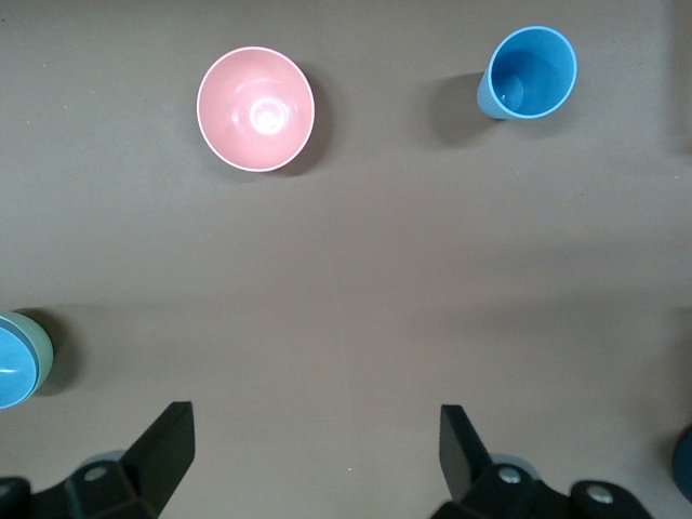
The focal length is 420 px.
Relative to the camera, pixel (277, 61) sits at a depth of 46.9 cm.
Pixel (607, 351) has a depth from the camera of 54.9 cm.
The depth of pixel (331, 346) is 57.6 cm.
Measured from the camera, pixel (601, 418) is 56.6 cm away.
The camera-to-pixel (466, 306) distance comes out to 55.2 cm.
